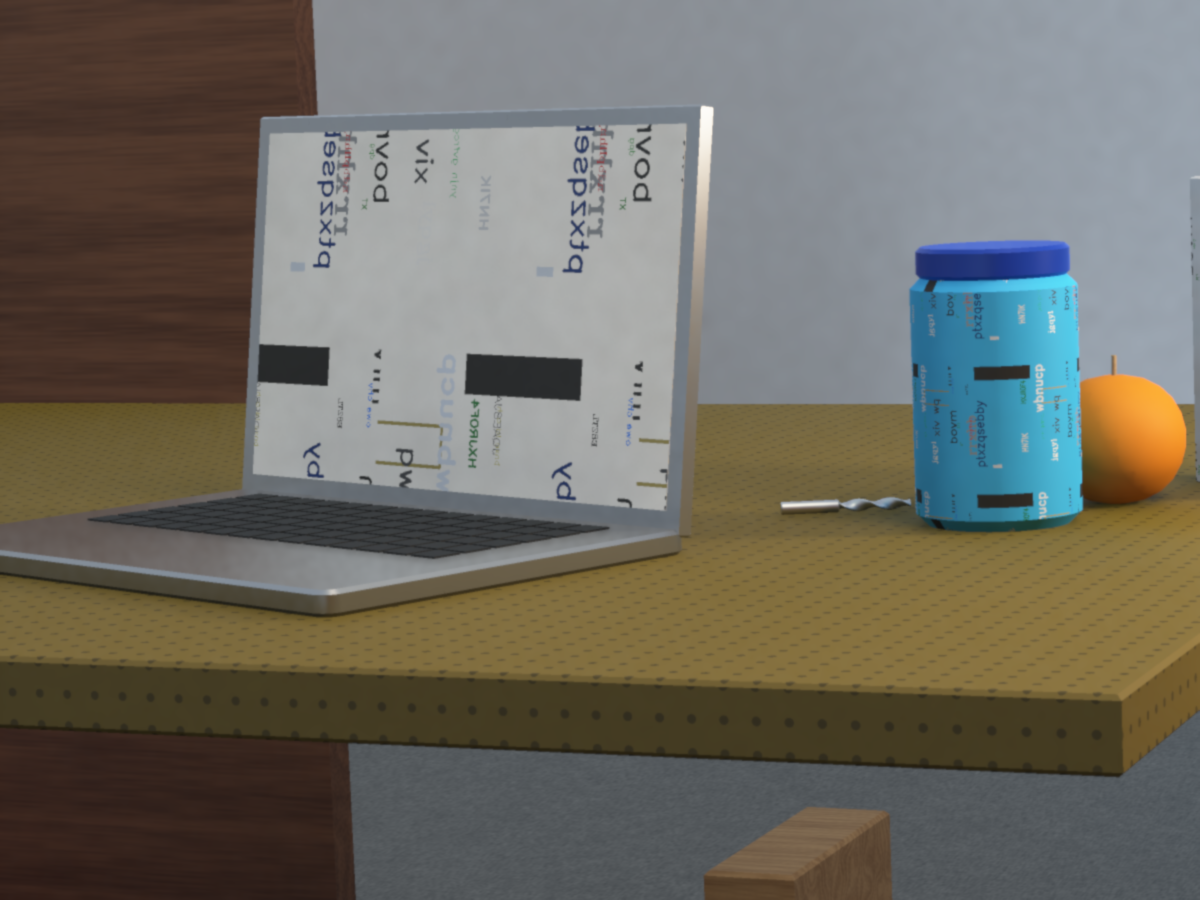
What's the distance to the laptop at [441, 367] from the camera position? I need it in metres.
1.72

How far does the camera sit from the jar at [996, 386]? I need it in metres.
1.62

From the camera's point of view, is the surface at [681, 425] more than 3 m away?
nope

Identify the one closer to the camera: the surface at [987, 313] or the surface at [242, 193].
surface at [987, 313]

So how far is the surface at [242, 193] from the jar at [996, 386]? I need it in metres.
1.28

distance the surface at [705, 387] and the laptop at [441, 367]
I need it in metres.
4.38

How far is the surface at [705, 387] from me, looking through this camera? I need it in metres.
6.09

